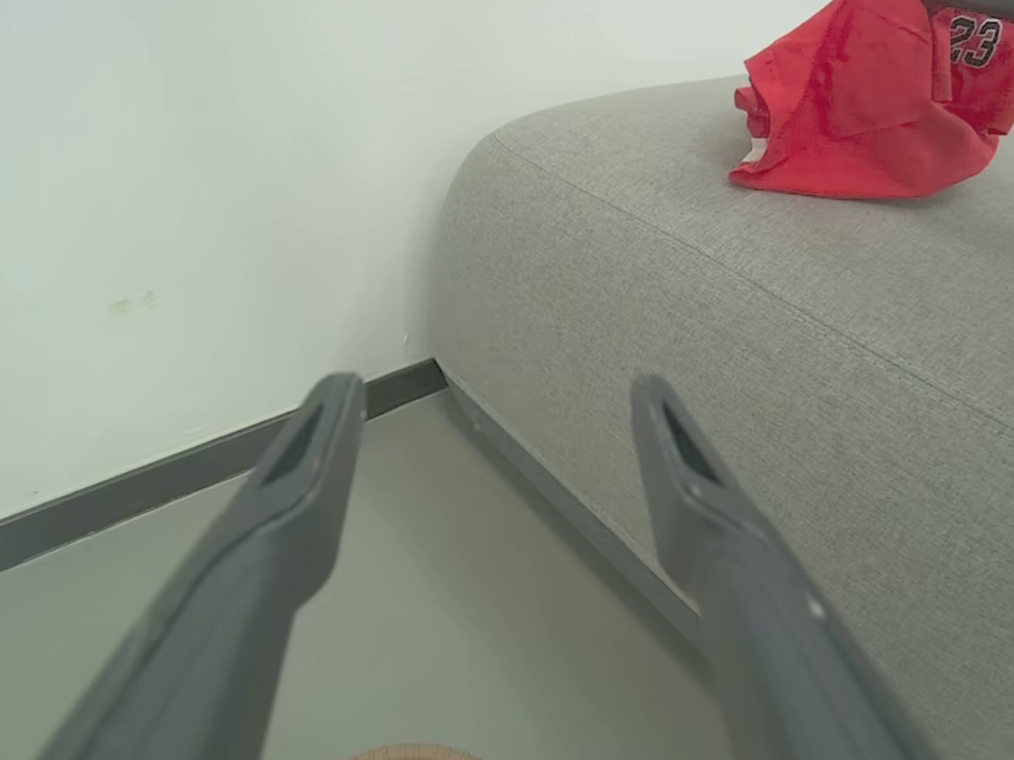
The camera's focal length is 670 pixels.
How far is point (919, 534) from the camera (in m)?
0.33
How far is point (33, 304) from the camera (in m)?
0.46
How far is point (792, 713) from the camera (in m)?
0.07
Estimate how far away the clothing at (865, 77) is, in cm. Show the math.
True size ≈ 13.1 cm
Endpoints: (818, 12), (944, 186)
Size in the image = sqrt((944 - 818)^2 + (186 - 12)^2) = 215 px
Depth = focal length * true size / size in the image = 670 * 13.1 / 215 = 40.8 cm
